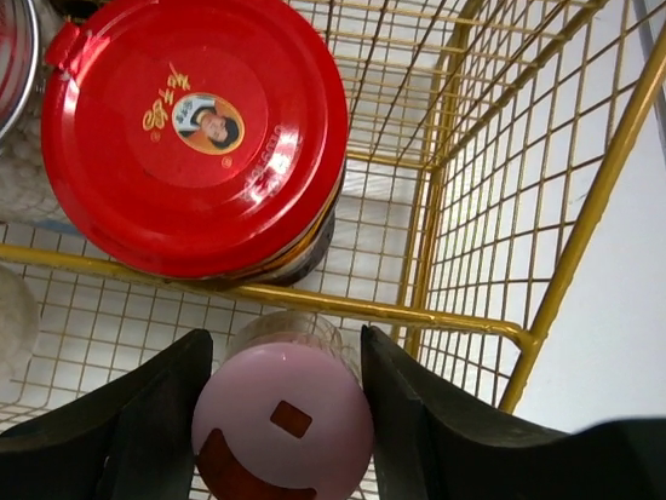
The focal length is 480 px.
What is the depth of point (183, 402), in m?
0.119
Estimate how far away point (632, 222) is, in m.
0.279
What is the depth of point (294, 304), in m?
0.125
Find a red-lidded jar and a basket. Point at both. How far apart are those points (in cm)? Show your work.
Red-lidded jar: pixel (196, 121), depth ≈ 10.3 cm
Basket: pixel (468, 269), depth ≈ 24.8 cm
Difference across the image ≈ 11.3 cm
Depth difference = 24.8 - 10.3 = 14.5 cm
Distance = √(difference across the image² + depth difference²) = √(11.3² + 14.5²) = 18.4 cm
